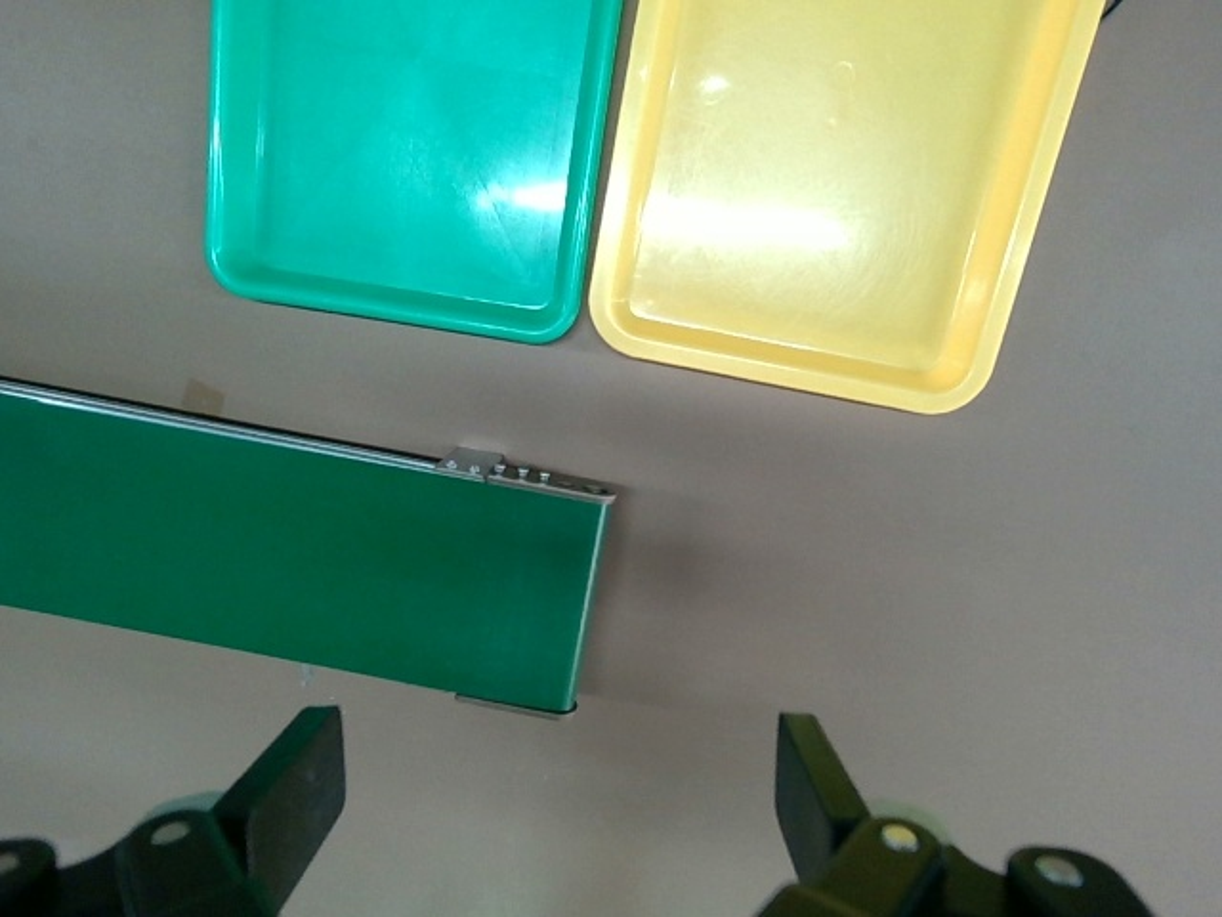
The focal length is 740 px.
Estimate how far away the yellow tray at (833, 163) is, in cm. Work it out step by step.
Actual size ~ 26.1 cm
Edge pixels: (619, 132), (1037, 211)
Size in the image = sqrt((1037 - 619)**2 + (211 - 132)**2) = 425 px
Depth = focal length * actual size / size in the image = 740 * 26.1 / 425 = 45.4 cm
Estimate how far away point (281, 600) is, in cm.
49.1
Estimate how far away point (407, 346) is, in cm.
51.9
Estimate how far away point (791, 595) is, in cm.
54.3
